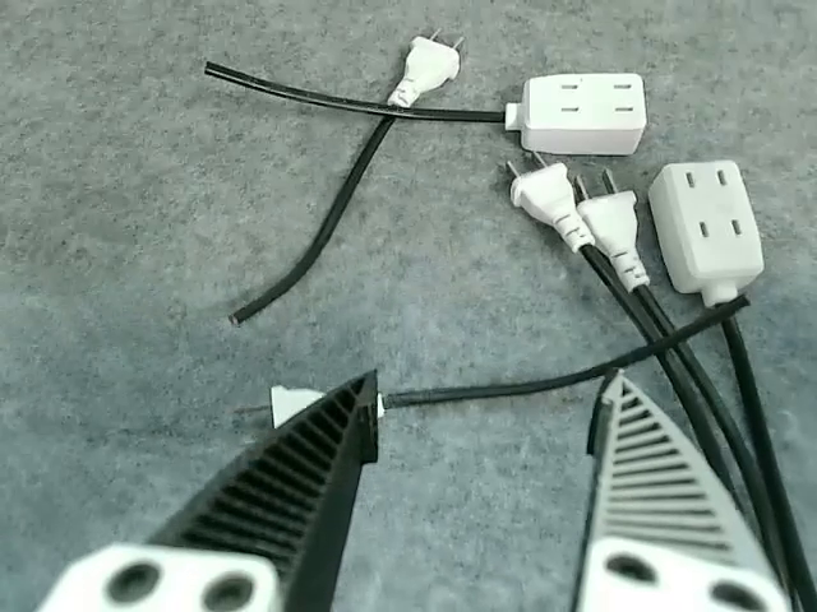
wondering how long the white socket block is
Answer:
About 5.7 centimeters.
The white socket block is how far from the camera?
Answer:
Somewhere near 22.0 centimeters.
